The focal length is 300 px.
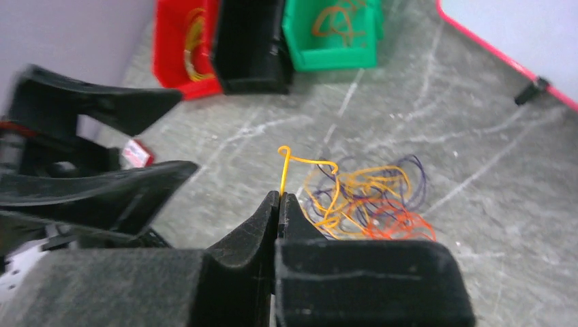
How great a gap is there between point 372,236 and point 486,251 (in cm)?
12.9

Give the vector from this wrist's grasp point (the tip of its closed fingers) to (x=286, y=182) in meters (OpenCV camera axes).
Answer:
(-0.006, 0.013, 0.304)

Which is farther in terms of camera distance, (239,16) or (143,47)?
(143,47)

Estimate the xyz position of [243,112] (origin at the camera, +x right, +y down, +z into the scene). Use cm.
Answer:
(-8.7, -8.4, 50.6)

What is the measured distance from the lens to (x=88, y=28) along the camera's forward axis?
0.584 metres

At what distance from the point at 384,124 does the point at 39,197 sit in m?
0.367

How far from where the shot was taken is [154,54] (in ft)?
1.657

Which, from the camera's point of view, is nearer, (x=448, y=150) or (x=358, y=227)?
(x=448, y=150)

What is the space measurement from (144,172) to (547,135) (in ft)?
1.350

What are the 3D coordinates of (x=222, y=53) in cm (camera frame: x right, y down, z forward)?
(-11.4, -17.2, 46.6)

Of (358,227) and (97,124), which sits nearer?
(358,227)

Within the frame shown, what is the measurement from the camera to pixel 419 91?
39.2 cm

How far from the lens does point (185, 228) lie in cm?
52.6

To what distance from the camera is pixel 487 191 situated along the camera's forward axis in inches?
13.57

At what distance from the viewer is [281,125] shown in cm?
47.3

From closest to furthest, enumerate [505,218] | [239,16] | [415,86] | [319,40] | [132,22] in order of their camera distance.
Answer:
1. [505,218]
2. [415,86]
3. [319,40]
4. [239,16]
5. [132,22]

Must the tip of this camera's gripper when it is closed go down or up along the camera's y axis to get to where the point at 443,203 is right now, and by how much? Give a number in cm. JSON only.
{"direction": "down", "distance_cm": 3.2}

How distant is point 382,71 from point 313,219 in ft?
0.766

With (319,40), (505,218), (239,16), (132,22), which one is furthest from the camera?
(132,22)

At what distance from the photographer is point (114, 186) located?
0.681 ft

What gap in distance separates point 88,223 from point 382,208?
0.320m

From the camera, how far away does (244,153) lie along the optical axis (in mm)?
495

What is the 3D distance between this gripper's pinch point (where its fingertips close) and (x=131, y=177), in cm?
12.8

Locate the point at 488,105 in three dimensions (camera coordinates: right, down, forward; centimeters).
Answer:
(23.6, -6.9, 35.7)

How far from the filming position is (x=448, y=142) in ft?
1.212

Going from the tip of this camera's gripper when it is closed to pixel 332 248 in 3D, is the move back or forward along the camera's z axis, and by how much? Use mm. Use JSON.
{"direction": "back", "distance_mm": 115}

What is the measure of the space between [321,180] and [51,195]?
31.3cm
